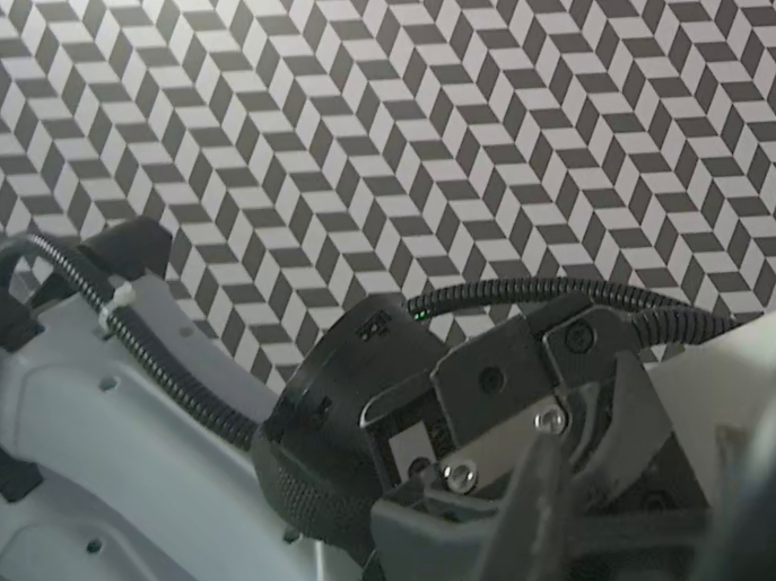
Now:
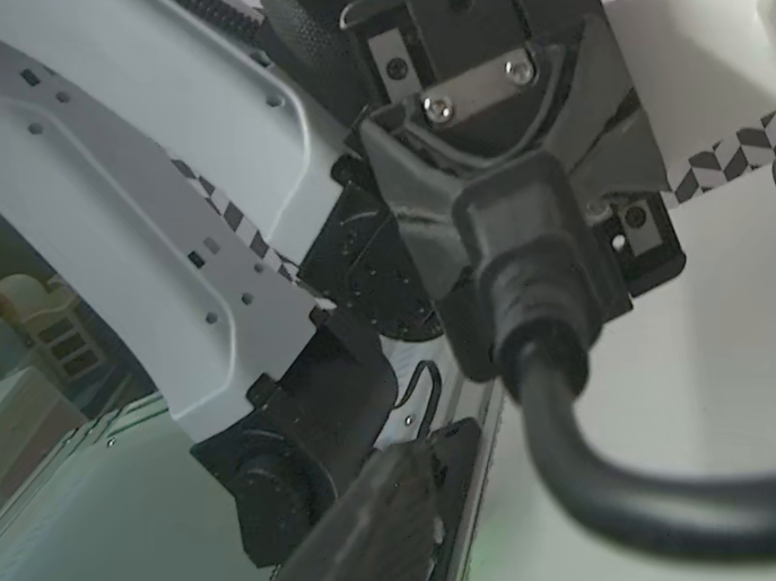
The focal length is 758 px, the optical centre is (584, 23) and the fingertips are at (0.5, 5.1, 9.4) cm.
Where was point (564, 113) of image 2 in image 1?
[600, 451]
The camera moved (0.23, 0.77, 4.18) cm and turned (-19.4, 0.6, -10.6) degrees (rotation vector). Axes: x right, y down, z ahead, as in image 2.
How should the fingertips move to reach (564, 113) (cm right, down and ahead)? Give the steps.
Same point in image 1: (600, 451)
Lens distortion: small, but non-square pixels can throw off triangulation
Depth ≈ 18.7 cm
Right of the camera = (x − centre x) × depth ÷ focal length = (564 − 584) × 18.7 ÷ 758 = -0.5 cm
Down from the camera = (y − centre y) × depth ÷ focal length = (113 − 23) × 18.7 ÷ 758 = 2.2 cm
From the fingertips = (right, down, depth) − fingertips = (-0.5, 2.2, 18.7) − (0.5, 5.1, 9.4) = (-1.0, -2.9, 9.3) cm
Is that point where the fingertips would close? no
